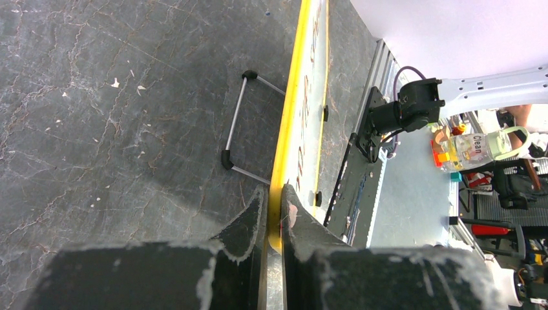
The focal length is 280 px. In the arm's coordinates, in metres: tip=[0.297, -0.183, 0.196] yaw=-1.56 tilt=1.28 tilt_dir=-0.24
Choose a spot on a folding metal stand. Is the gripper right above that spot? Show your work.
Folding metal stand: at (250, 74)
Going straight down, the gripper lands at: (159, 216)
Gap right in the image ~ 0.102 m
Gap up in the image ~ 0.209 m
Image right, in the arm's axes = (cos(yaw), sin(yaw)) = (cos(-1.56), sin(-1.56)) = (0.011, -1.000)
Image up, in the arm's axes = (-sin(yaw), cos(yaw)) = (1.000, 0.011)
Move = gap right * image right + gap up * image up = 0.102 * (0.011, -1.000) + 0.209 * (1.000, 0.011) = (0.210, -0.100) m
Target = tip + move = (0.297, -0.183) + (0.210, -0.100) = (0.507, -0.283) m
Distance to move = sqrt(0.210**2 + (-0.100)**2) = 0.233 m
Lined up (within 0.02 m)? 0.233 >= 0.02, so no
